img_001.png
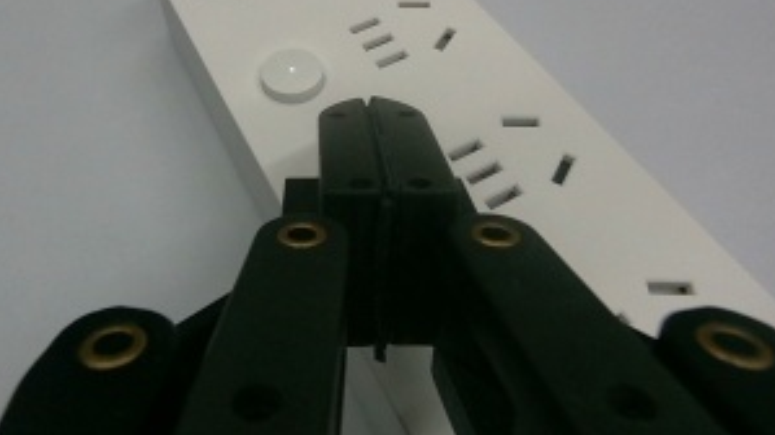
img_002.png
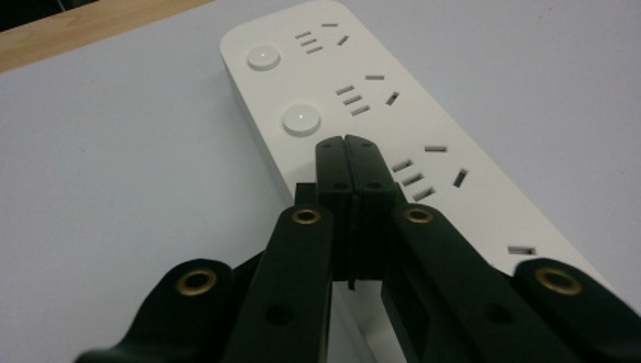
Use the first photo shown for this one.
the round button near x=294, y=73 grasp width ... 0.6 in.
